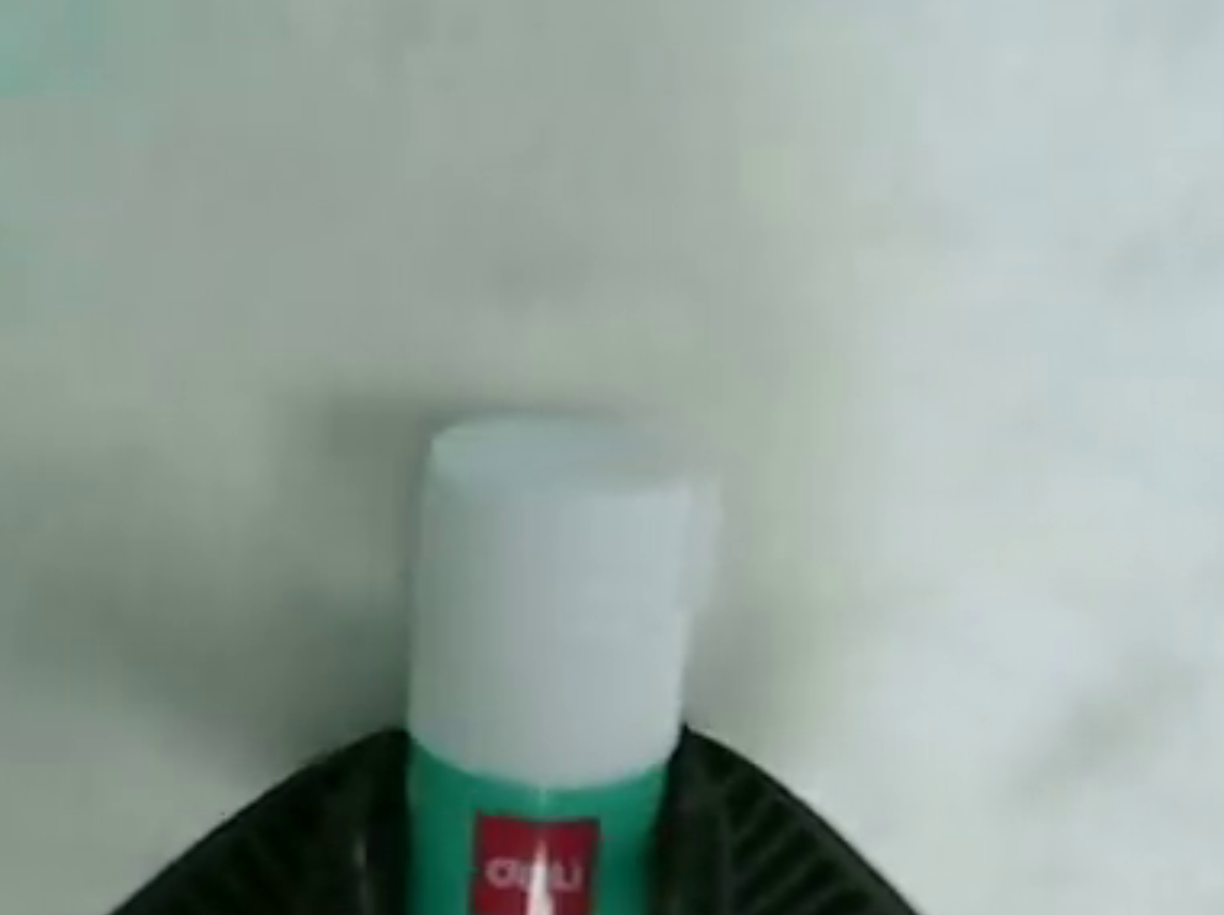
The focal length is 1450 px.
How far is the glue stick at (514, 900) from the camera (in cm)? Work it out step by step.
Actual size ~ 2.1 cm
Opposite edges: (408, 892), (645, 910)
Size in pixels = sqrt((645 - 408)**2 + (910 - 892)**2) = 238 px
Distance from the camera = focal length * actual size / size in pixels = 1450 * 2.1 / 238 = 12.8 cm
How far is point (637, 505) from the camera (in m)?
0.12
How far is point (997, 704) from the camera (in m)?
0.13
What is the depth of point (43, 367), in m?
0.12
